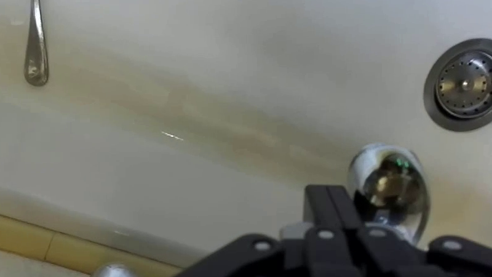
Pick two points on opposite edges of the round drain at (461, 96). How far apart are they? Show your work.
True size ≈ 10.8 cm
Opposite edges: (451, 129), (480, 38)
Size in pixels = sqrt((480 - 451)^2 + (129 - 38)^2) = 96 px
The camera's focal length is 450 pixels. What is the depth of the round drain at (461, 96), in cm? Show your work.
Distance from the camera = focal length * true size / size in pixels = 450 * 10.8 / 96 = 50.6 cm
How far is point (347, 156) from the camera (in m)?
0.56
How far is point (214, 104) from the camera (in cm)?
52.8
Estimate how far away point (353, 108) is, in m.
0.54
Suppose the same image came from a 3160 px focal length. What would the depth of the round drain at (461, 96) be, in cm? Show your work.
Distance from the camera = focal length * true size / size in pixels = 3160 * 10.8 / 96 = 355.5 cm
